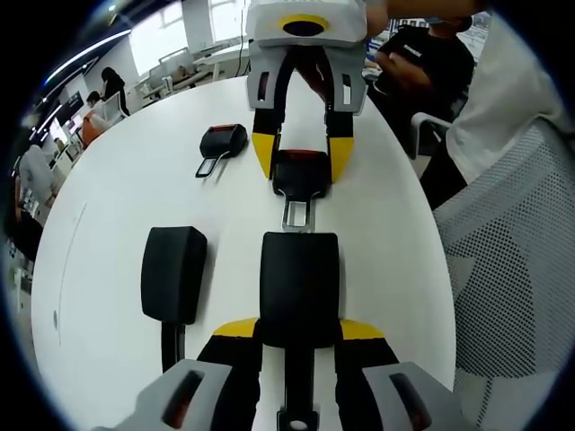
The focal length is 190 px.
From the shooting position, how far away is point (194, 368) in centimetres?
5.1

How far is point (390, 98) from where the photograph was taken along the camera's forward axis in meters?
0.664

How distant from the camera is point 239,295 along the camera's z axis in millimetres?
128

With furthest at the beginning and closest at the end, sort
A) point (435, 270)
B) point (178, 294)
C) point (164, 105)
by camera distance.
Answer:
point (164, 105) → point (435, 270) → point (178, 294)

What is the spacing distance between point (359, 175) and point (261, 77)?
135 millimetres

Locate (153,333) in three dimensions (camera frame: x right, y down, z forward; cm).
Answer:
(-11.8, 8.7, 10.8)

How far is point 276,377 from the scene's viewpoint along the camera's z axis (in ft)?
0.328

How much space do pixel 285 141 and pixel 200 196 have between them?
0.381ft

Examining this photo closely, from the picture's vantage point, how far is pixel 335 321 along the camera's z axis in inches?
3.88

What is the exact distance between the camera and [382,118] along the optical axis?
0.251 m

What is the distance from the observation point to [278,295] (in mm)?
104

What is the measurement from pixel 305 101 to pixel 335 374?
0.362m

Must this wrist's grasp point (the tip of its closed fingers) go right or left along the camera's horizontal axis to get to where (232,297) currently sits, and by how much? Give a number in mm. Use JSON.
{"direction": "left", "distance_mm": 49}

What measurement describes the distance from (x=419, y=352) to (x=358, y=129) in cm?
26.6

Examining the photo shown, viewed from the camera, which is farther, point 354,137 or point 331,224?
point 354,137

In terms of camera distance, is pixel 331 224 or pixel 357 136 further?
pixel 357 136

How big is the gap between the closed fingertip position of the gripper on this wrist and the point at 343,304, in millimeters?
33

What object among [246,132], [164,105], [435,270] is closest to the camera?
[435,270]

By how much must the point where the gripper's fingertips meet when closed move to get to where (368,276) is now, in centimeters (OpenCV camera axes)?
(5.3, -2.3, 1.9)

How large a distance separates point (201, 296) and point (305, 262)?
0.277ft

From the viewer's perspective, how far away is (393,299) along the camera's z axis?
0.125 meters

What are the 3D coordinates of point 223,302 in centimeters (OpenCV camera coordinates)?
(-5.2, 5.3, 12.5)

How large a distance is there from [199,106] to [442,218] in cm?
44.0

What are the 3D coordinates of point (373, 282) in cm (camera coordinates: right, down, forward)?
(5.9, 4.0, 13.2)

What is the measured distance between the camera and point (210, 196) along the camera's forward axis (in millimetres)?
172

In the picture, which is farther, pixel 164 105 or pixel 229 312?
pixel 164 105

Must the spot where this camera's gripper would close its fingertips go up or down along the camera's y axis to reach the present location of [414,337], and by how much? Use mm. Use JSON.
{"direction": "down", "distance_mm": 25}
